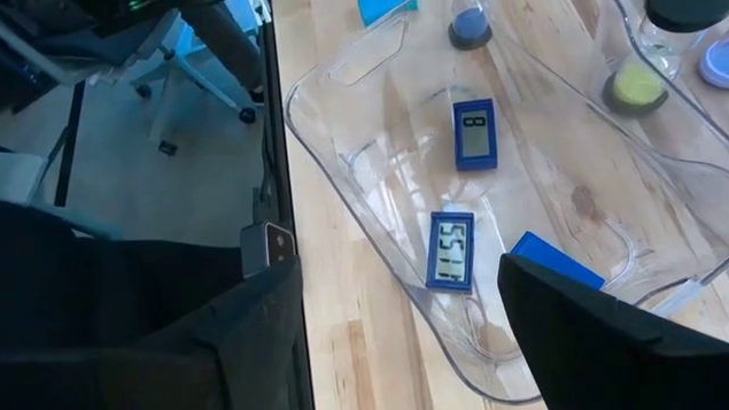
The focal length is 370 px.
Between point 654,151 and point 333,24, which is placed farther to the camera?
point 333,24

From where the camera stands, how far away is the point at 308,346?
316 mm

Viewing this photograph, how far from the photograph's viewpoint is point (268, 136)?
408mm

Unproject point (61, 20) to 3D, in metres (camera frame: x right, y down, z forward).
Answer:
(-0.966, -0.589, 1.192)

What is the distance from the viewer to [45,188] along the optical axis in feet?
5.675

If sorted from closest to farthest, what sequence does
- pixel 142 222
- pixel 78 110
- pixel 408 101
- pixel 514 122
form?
1. pixel 514 122
2. pixel 408 101
3. pixel 142 222
4. pixel 78 110

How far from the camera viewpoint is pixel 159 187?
1.520 metres

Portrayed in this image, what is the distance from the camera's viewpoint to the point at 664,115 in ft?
0.968

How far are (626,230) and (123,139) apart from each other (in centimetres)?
193.8

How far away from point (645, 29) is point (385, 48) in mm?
238

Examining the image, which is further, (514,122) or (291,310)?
(514,122)

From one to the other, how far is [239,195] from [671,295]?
1327 millimetres

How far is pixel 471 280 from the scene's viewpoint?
280mm

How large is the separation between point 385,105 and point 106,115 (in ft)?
6.273

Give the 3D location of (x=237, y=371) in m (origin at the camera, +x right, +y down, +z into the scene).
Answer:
(-0.022, 0.029, 0.065)

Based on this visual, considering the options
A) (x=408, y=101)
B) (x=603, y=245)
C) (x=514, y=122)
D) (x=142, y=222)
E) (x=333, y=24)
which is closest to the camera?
(x=603, y=245)

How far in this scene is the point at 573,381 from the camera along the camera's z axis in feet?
0.241

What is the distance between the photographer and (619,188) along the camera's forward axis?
28.6 cm

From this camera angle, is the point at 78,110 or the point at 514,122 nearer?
the point at 514,122

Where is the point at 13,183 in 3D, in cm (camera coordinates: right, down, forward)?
(-90.3, -5.6, 96.5)

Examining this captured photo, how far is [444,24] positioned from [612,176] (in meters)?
0.226

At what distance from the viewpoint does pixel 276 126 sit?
41.0cm

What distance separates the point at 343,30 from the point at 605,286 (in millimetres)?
368
